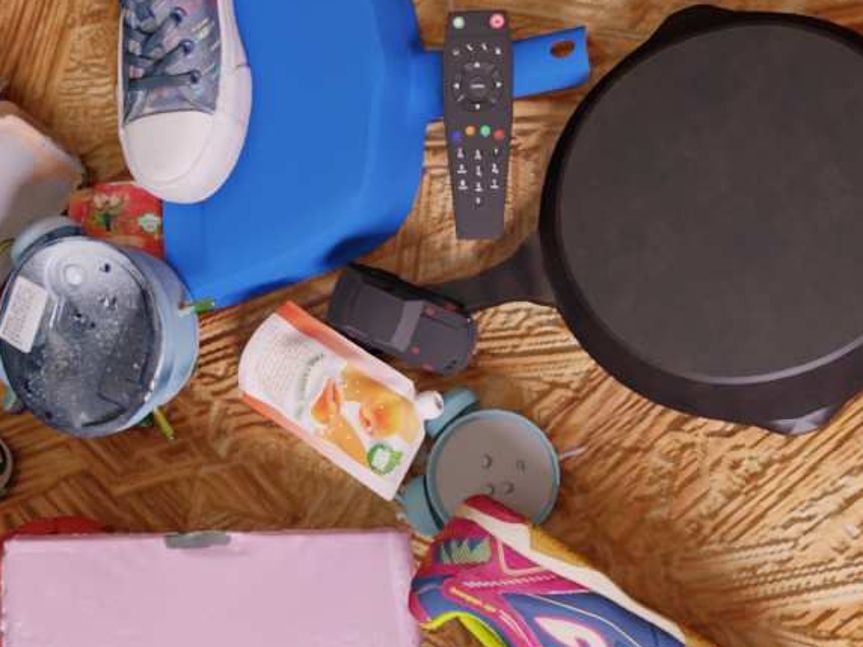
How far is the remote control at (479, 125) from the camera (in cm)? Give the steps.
Edges: (478, 10), (478, 240)
Actual span parallel to the image plane ≈ 12.7 cm
Apparent span = 240 - 10 = 230 px
Focal length ≈ 1380 px
Distance = focal length * actual span / apparent span = 1380 * 12.7 / 230 = 76.2 cm
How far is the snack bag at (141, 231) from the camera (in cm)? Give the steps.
Edges: (75, 193), (171, 438)
Actual span parallel to the image plane ≈ 16.5 cm
Apparent span = sqrt((171 - 75)^2 + (438 - 193)^2) = 263 px
Distance = focal length * actual span / apparent span = 1380 * 16.5 / 263 = 86.6 cm
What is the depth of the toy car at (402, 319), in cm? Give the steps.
Edges: (332, 291), (475, 348)
Actual span parallel to the image plane ≈ 8.6 cm
Apparent span = sqrt((475 - 332)^2 + (348 - 291)^2) = 154 px
Distance = focal length * actual span / apparent span = 1380 * 8.6 / 154 = 77.1 cm
